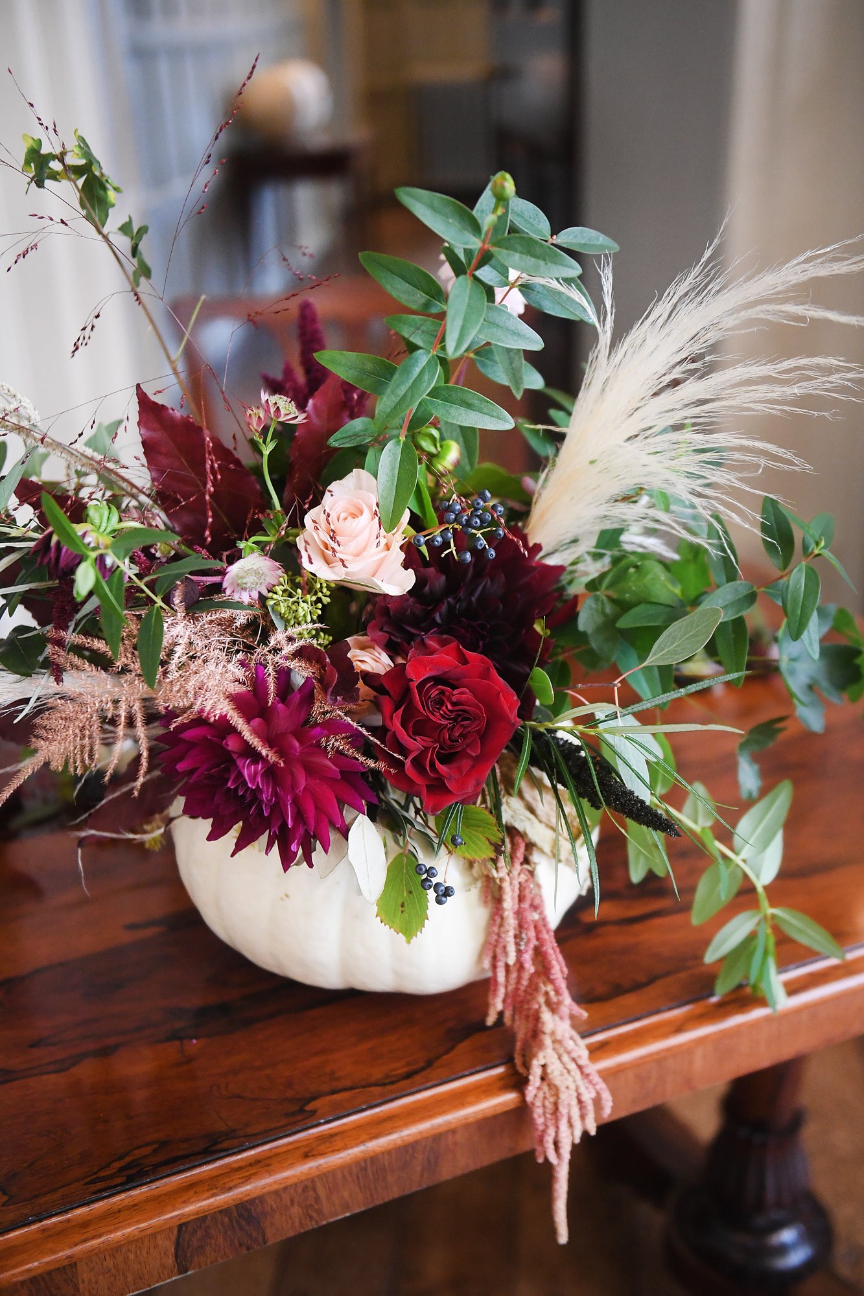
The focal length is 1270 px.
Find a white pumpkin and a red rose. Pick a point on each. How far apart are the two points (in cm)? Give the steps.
White pumpkin: pixel (344, 919), depth ≈ 72.3 cm
Red rose: pixel (445, 720), depth ≈ 63.6 cm
Difference in the image plane ≈ 13.1 cm
Depth difference = 72.3 - 63.6 = 8.7 cm
Total distance = sqrt(difference in the image plane^2 + depth difference^2) = sqrt(13.1^2 + 8.7^2) = 15.7 cm
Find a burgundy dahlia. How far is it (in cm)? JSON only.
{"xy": [269, 783], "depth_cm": 63.1}
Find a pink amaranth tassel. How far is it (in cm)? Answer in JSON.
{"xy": [541, 1021], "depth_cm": 73.6}
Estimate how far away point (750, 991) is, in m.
0.80
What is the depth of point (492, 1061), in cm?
74.8
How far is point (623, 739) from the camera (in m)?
0.67
